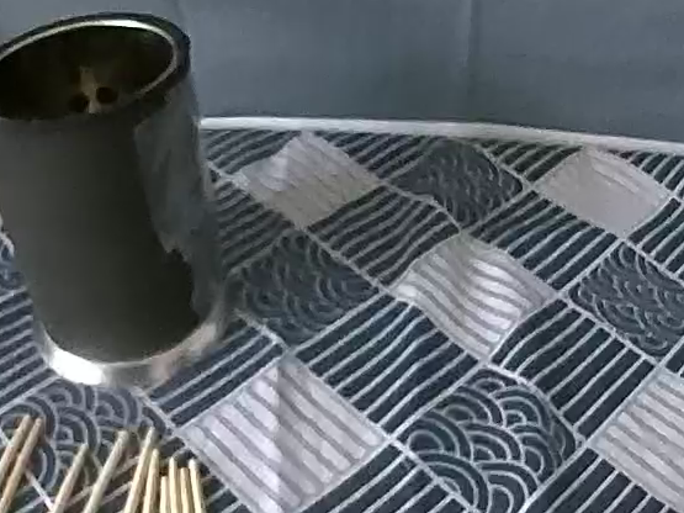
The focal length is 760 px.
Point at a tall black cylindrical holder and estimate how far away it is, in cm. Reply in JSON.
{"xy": [96, 217], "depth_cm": 33.3}
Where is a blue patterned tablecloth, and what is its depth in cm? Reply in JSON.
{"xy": [579, 438], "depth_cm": 36.4}
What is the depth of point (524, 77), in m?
0.498
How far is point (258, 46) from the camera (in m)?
0.514
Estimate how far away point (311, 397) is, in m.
0.396
